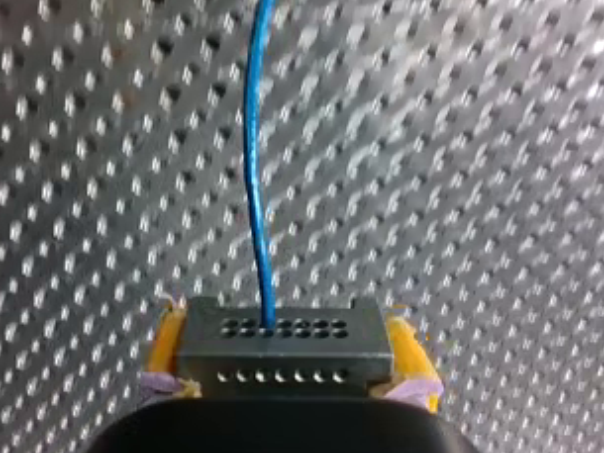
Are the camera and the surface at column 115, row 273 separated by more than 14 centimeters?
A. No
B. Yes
B
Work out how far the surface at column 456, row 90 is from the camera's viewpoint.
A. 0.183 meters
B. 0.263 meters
B
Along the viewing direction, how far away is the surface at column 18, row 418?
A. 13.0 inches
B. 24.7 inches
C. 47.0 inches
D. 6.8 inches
A
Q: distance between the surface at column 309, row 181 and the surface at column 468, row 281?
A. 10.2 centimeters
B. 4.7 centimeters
A
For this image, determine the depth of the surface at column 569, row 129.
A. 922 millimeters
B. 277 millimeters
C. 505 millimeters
B
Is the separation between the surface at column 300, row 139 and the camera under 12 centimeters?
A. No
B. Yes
A
